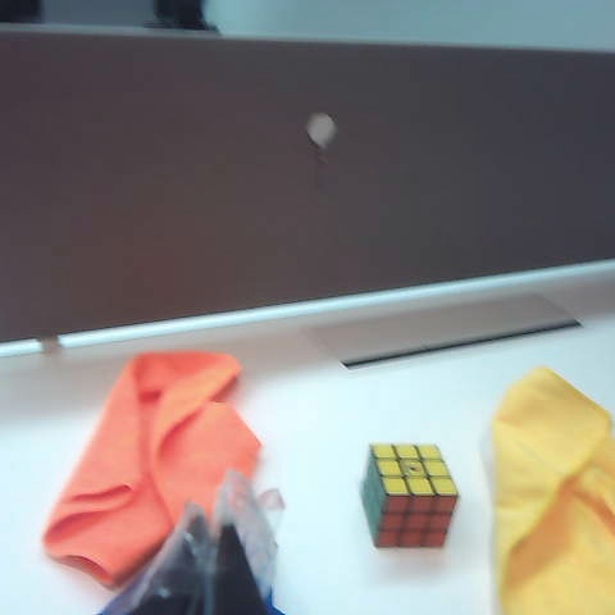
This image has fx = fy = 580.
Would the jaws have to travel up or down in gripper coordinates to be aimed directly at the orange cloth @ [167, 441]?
Down.
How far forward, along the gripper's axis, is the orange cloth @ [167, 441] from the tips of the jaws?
Approximately 0.325 metres.
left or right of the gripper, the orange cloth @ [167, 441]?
Left.
